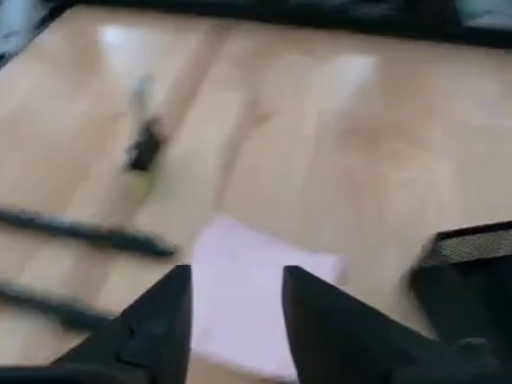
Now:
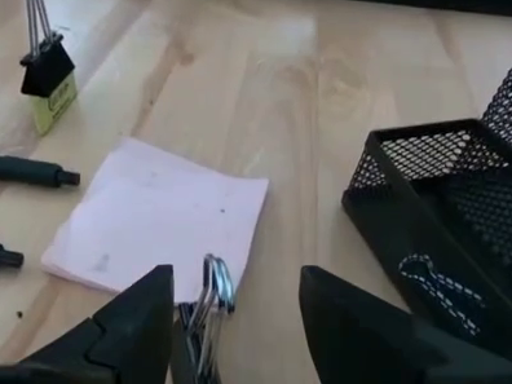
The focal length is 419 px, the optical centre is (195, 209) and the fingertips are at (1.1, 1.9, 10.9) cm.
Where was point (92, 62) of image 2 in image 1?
[176, 120]
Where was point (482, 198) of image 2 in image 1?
out of view
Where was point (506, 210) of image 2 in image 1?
out of view
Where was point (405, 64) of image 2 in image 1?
[467, 121]
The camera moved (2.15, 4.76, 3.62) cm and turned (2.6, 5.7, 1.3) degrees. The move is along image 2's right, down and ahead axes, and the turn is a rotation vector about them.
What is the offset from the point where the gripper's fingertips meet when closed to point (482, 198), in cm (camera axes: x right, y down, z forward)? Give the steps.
In image 1: out of view, so can't triangulate
Depth ≈ 17.0 cm
Right of the camera ≈ 11.8 cm
Down from the camera ≈ -0.5 cm
Offset = (right, down, depth) − fingertips = (11.8, -0.5, 17.0) − (1.1, 1.9, 10.9) = (10.7, -2.4, 6.1) cm
Between the fingers? no
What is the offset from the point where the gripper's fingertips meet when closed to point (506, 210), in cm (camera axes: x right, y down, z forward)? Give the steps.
In image 1: out of view, so can't triangulate
Depth ≈ 16.1 cm
Right of the camera ≈ 12.1 cm
Down from the camera ≈ 0.0 cm
Offset = (right, down, depth) − fingertips = (12.1, 0.0, 16.1) − (1.1, 1.9, 10.9) = (11.0, -1.9, 5.2) cm
Between the fingers? no
